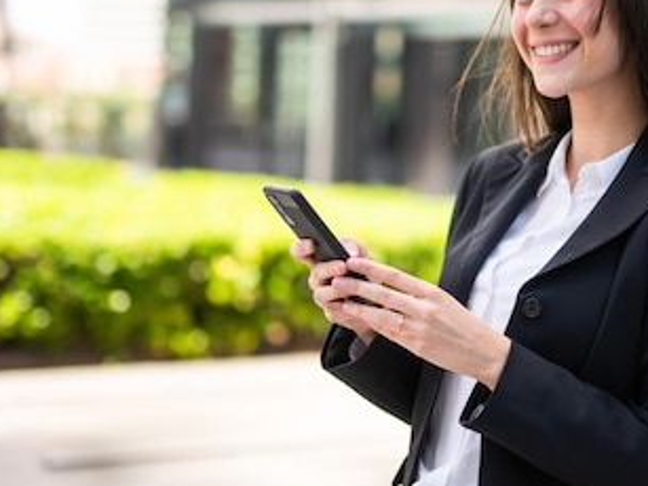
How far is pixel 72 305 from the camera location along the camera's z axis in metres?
8.04

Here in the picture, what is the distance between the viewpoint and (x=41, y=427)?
21.2 feet

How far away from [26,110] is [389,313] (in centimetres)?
3477

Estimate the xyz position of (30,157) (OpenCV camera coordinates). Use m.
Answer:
(-3.43, -1.01, 16.60)

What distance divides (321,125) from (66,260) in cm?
1439

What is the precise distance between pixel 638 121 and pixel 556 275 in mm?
292

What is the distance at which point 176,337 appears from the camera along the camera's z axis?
27.3 ft

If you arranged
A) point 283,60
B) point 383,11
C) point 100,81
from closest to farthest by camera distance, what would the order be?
1. point 383,11
2. point 283,60
3. point 100,81

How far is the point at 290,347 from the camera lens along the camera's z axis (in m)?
8.86

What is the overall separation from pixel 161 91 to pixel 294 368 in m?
21.6

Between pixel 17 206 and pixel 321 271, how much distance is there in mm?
7960

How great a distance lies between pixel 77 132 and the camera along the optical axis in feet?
113

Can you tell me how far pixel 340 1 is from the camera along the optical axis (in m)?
21.8

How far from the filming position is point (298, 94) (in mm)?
25825

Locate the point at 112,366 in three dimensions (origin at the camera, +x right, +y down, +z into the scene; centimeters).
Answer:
(-119, 70, 801)

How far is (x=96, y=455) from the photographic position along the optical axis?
603 cm

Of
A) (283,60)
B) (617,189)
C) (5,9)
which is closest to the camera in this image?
(617,189)

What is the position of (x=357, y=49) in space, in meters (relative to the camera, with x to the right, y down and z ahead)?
(0.58, -3.33, 24.03)

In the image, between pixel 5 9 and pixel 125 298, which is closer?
pixel 125 298

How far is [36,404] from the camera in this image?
273 inches

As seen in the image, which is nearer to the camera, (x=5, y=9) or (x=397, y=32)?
(x=397, y=32)

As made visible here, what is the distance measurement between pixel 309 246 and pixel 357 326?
0.17 metres

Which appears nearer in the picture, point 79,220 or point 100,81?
point 79,220
